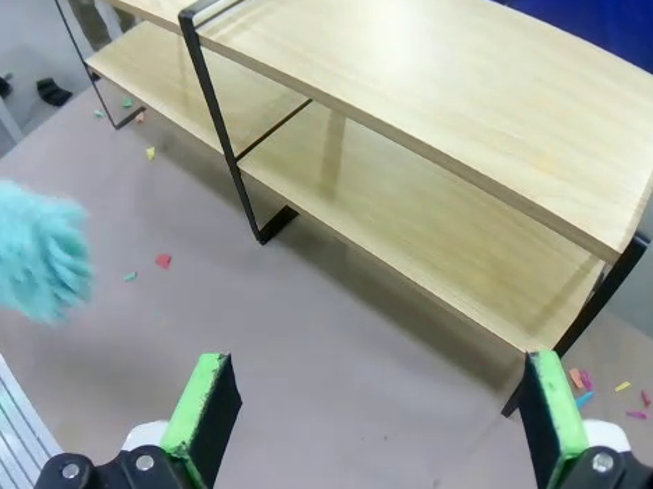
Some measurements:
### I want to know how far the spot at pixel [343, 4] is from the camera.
42.1 cm

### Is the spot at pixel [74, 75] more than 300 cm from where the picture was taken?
no

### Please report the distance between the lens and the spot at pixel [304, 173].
55.3 cm

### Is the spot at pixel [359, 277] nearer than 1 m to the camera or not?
yes

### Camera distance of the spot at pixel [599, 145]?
29.9 cm

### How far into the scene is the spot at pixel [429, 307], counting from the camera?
62.4 cm

